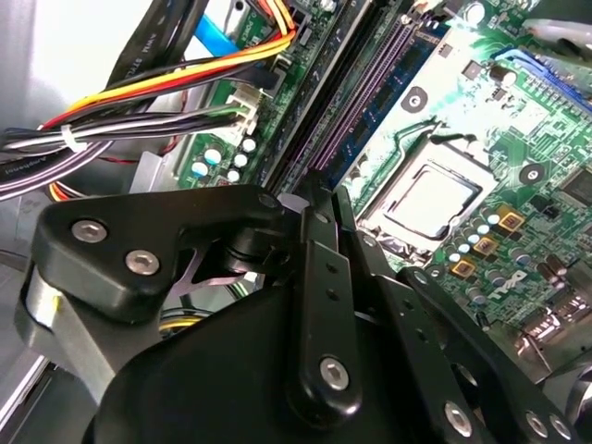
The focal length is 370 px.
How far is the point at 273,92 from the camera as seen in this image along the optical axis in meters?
0.144

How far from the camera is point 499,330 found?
0.800 feet

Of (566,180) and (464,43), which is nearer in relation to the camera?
(464,43)

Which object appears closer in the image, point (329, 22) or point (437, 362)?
point (437, 362)

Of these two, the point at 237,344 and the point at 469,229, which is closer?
the point at 237,344

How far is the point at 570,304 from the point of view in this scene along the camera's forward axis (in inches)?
8.82

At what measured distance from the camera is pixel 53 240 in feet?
0.220

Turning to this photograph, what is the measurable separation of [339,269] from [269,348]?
3.1 cm

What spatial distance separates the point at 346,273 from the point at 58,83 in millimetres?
174

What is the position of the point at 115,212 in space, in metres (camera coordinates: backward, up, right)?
(-0.081, 0.002, -0.040)

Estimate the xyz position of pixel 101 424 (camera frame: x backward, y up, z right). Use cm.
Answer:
(-5.0, -2.8, -2.7)

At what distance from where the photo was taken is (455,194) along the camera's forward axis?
0.184 metres

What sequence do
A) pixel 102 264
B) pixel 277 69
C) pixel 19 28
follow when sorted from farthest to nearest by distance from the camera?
pixel 19 28
pixel 277 69
pixel 102 264

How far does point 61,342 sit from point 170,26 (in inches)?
3.41

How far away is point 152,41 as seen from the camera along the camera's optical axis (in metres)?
0.105

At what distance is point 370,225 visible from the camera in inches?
7.71

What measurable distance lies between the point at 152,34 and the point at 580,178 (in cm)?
20.4

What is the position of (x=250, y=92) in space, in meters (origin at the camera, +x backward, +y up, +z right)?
(-0.151, 0.053, -0.018)

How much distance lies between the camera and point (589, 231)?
0.200 meters

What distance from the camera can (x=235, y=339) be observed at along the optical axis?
70 millimetres

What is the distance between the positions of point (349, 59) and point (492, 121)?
0.074 meters

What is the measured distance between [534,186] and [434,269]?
0.225ft

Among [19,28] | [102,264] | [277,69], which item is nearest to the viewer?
[102,264]
